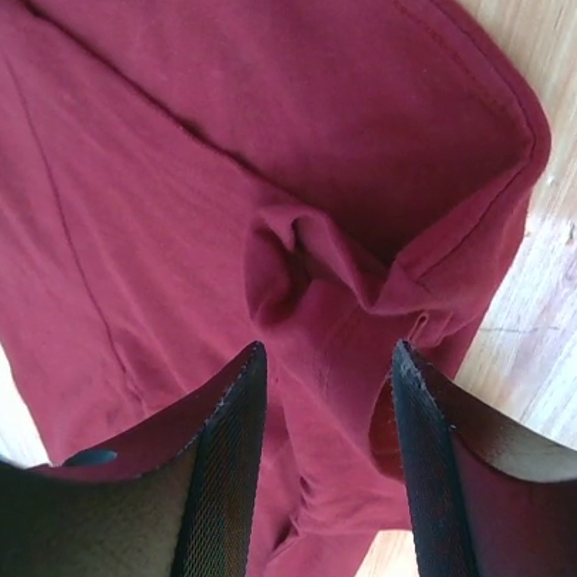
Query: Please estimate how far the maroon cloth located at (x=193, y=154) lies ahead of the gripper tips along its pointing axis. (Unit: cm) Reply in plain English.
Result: Along the tool axis, the maroon cloth located at (x=193, y=154) sits beyond the tool tip by 8.7 centimetres.
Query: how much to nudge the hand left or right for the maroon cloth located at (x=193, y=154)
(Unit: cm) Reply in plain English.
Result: The horizontal offset in the image from the tool tip to the maroon cloth located at (x=193, y=154) is 5.1 centimetres left.
